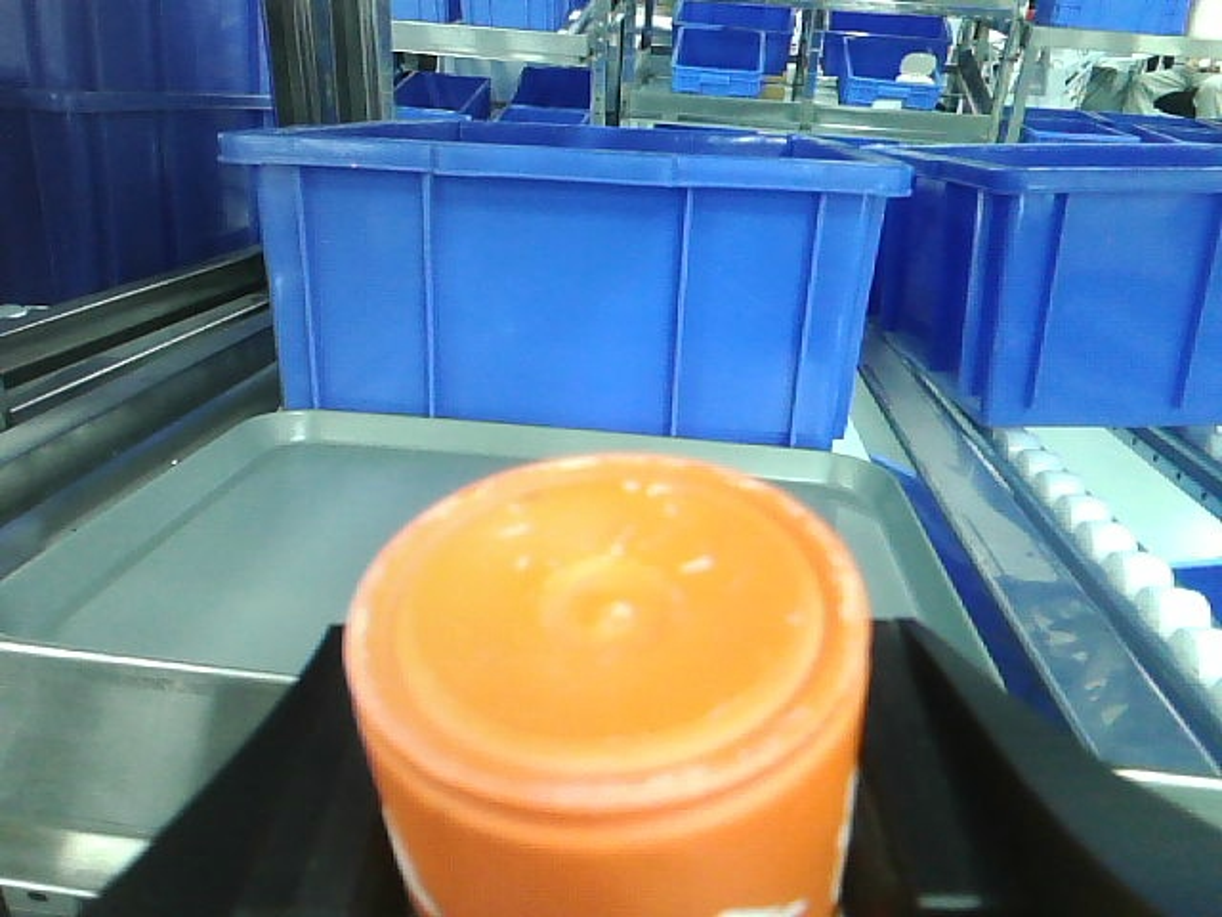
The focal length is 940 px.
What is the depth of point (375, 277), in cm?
52.8
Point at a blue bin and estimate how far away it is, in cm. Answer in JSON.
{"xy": [575, 289], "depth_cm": 51.9}
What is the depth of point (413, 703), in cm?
7.5
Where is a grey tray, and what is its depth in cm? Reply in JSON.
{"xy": [268, 533], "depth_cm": 43.3}
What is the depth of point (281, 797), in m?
0.088
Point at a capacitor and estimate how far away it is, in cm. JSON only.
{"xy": [608, 669], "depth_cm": 7.7}
